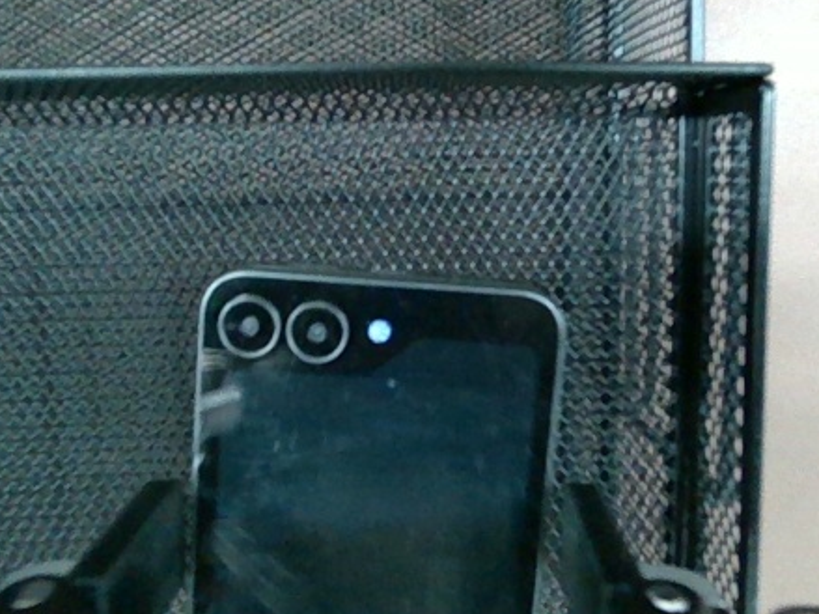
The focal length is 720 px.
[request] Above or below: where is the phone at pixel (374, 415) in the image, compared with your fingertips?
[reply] above
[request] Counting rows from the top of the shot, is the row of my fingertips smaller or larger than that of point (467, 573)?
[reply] smaller
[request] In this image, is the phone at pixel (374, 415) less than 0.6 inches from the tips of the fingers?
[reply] no
